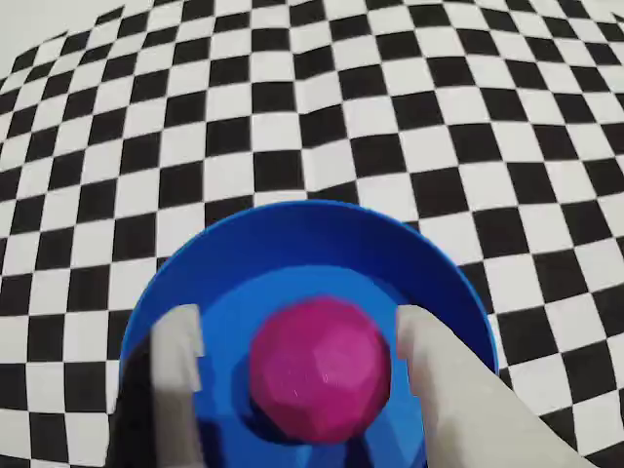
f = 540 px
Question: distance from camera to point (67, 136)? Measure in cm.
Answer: Looks like 22.5cm.

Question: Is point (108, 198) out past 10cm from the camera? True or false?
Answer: true

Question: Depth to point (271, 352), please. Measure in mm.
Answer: 126mm from the camera.

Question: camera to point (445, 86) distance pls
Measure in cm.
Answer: Approximately 22.7cm.

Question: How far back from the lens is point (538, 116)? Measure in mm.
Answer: 224mm.

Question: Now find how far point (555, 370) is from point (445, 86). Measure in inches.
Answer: Somewhere around 5.1in.

